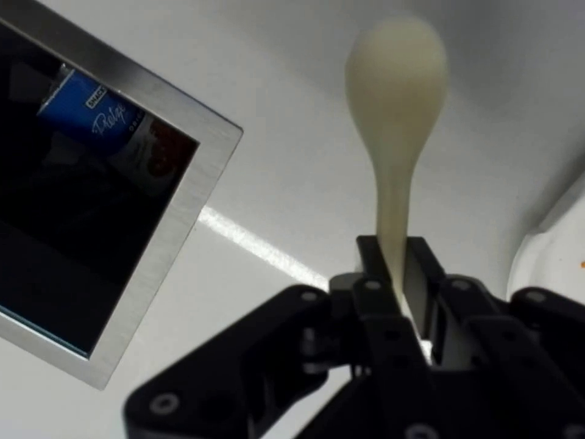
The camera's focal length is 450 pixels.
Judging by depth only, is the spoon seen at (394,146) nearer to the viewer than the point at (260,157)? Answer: Yes.
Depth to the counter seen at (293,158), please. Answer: 225 mm.
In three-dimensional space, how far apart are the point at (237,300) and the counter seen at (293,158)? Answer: 87 mm.
